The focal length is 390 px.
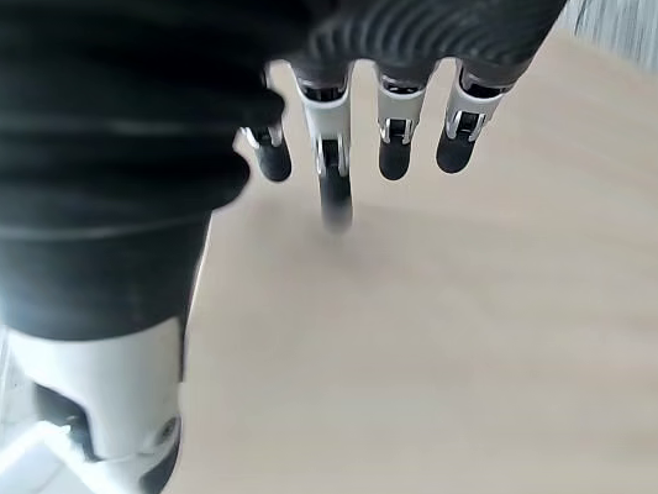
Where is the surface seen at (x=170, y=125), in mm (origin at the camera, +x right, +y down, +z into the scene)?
(-20, -15, 49)

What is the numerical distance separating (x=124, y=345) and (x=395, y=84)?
0.11 metres

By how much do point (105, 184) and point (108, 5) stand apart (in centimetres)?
1.9

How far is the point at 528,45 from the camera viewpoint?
93 millimetres

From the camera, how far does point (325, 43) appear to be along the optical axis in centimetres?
7.8

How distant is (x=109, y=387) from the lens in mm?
63

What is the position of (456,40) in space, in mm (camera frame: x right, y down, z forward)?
(27, -43, 84)

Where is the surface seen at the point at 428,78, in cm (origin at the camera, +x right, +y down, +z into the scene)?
(3.2, -5.5, 13.0)

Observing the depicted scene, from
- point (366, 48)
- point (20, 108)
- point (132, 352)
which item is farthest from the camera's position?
point (366, 48)

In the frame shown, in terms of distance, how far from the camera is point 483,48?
0.296 ft

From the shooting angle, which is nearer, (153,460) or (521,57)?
(153,460)

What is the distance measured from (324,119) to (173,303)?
0.309 ft

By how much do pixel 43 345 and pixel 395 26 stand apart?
0.08 metres

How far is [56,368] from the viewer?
5.9 cm

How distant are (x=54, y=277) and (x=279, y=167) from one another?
11.6 cm

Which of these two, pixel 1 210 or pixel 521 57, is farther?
pixel 521 57

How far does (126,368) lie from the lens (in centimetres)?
6.3

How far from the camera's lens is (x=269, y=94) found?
6.6 cm

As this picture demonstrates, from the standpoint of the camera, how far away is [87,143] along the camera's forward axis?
1.75 inches

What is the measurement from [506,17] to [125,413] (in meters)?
0.10

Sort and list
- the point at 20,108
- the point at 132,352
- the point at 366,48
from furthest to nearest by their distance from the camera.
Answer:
the point at 366,48
the point at 132,352
the point at 20,108

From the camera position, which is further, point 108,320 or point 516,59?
point 516,59

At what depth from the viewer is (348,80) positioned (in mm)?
119
